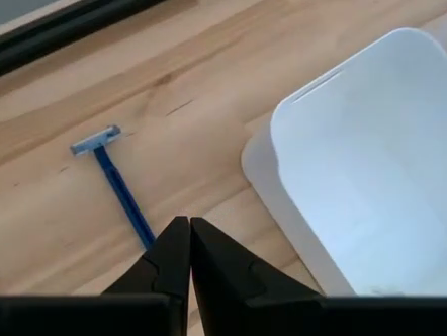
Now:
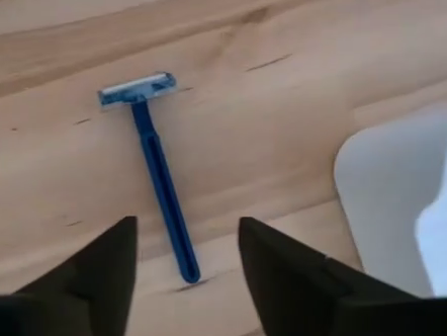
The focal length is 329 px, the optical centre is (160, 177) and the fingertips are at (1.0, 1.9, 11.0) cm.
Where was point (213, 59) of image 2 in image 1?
[143, 111]
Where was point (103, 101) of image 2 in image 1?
[74, 152]
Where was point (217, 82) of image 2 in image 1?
[150, 125]
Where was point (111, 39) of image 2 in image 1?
[72, 112]
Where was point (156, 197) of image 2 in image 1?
[124, 212]
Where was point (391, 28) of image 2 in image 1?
[255, 70]
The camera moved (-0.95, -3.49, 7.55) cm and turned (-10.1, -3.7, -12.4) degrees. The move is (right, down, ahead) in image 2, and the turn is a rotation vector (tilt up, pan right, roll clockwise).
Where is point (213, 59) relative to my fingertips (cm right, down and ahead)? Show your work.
Same point in image 1: (143, 111)
Lens distortion: small
Corrected for the turn = (143, 111) rotated by (10.1, 3.7, 12.4) degrees = (186, 48)
Disparity in x = 186 - 213 = -27 px
Pixels from centre = 186 - 160 = 26 px
Depth = (focal length * move right - pixels from centre * move ahead) / disparity = (329 * (-0.95) - 26 * 7.55) / (-27) = (-312.55 - 196.3) / (-27) = -508.85 / (-27) = 18.8 cm
Right of the camera = (x - centre x) * depth / focal length = (213 - 160) * 18.8 / 329 = 3.0 cm
Down from the camera = (y - centre y) * depth / focal length = (59 - 177) * 18.8 / 329 = -6.7 cm
From the fingertips = (right, down, depth) - fingertips = (3.0, -6.7, 18.8) - (1.0, 1.9, 11.0) = (2.0, -8.6, 7.8) cm
Would the fingertips close on that exact spot? no
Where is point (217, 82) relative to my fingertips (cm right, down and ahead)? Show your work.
Same point in image 1: (150, 125)
Lens distortion: small, but the parallax is too slight for a reliable depth
Depth by eye: about 18.5 cm
Right of the camera = (x - centre x) * depth / focal length = (217 - 160) * 18.5 / 329 = 3.2 cm
Down from the camera = (y - centre y) * depth / focal length = (82 - 177) * 18.5 / 329 = -5.3 cm
From the fingertips = (right, down, depth) - fingertips = (3.2, -5.3, 18.5) - (1.0, 1.9, 11.0) = (2.2, -7.2, 7.5) cm
Would the fingertips close on that exact spot? no
